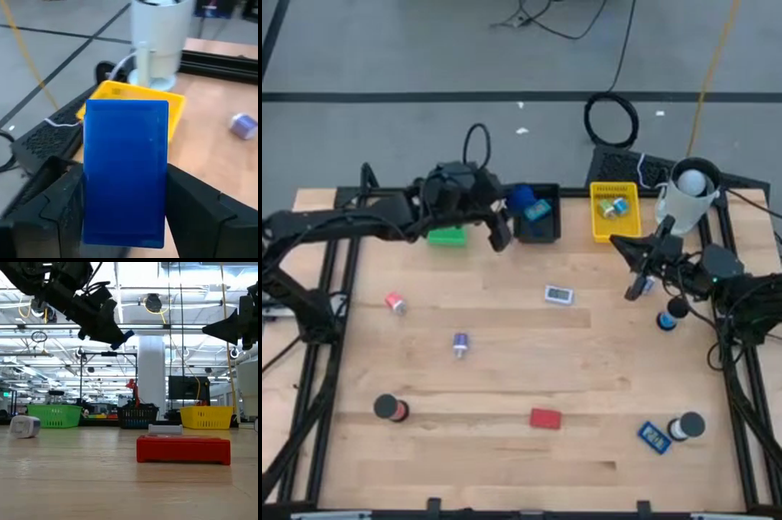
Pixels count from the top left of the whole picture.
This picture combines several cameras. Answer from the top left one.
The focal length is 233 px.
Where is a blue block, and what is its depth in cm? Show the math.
Position in the image: (125, 172)
Opposite edges: (84, 172), (166, 174)
Span in the image = sqrt((166 - 84)**2 + (174 - 172)**2) = 82 px
Real span ~ 3.4 cm
Distance = focal length * real span / span in the image = 233 * 3.4 / 82 = 9.7 cm
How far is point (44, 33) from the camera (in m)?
2.881
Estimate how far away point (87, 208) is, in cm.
9.5
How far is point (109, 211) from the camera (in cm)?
9.5
